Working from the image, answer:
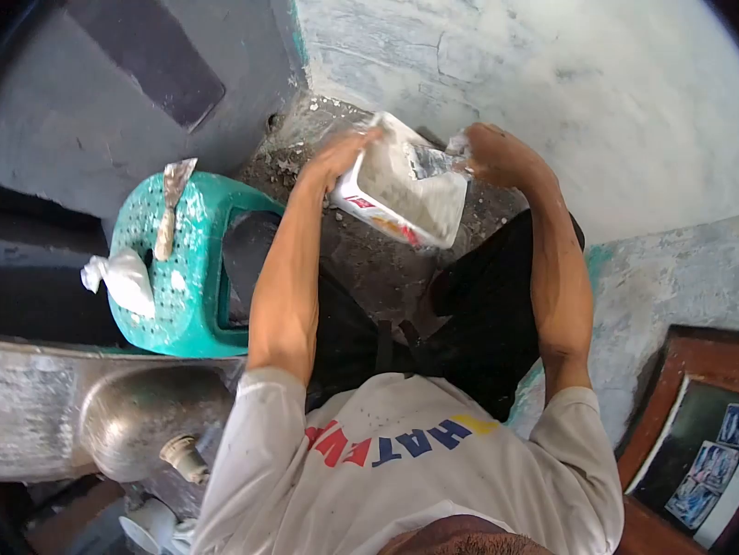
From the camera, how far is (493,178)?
30.1 cm

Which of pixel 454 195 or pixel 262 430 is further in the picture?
pixel 454 195

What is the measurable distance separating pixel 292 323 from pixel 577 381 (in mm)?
350

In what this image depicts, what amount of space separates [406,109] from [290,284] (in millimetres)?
722

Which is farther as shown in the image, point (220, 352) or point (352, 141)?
point (220, 352)

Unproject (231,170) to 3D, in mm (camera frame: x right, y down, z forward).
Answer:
(-443, -345, 798)

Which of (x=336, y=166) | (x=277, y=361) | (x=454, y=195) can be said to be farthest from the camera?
(x=454, y=195)

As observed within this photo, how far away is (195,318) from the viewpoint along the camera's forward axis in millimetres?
369

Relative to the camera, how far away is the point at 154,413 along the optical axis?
39.3 cm

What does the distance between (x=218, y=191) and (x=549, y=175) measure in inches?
18.35

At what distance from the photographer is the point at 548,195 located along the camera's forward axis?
26.4 centimetres

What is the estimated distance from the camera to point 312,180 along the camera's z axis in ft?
1.208

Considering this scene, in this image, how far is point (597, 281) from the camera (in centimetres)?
67.9

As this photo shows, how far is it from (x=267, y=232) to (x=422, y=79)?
0.573m

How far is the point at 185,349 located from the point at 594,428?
55.3 cm

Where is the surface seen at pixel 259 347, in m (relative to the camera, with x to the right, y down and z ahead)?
(-0.122, 0.076, 0.292)

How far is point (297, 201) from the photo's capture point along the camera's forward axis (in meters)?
0.358

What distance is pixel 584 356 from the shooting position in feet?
0.901

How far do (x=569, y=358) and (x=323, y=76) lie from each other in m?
0.976

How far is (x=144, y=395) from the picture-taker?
0.381 metres

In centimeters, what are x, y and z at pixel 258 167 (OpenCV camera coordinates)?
(-36.9, -36.7, 85.1)

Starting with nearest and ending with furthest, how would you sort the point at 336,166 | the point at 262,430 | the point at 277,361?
the point at 262,430
the point at 277,361
the point at 336,166

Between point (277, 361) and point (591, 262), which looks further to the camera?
point (591, 262)
